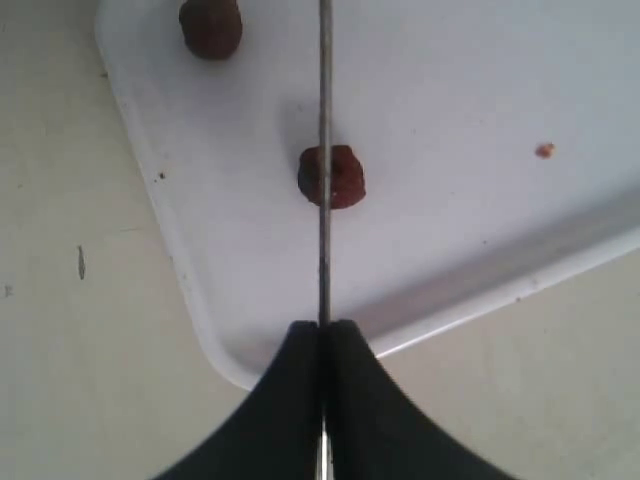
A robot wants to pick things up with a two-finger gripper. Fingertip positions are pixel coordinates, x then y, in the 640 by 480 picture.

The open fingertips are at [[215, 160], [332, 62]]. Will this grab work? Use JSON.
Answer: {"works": false, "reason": "misses"}

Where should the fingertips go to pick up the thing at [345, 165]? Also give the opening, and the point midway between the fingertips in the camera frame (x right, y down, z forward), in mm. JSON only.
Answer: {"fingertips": [[280, 213], [375, 139]], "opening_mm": 47, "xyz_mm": [4, -17, 191]}

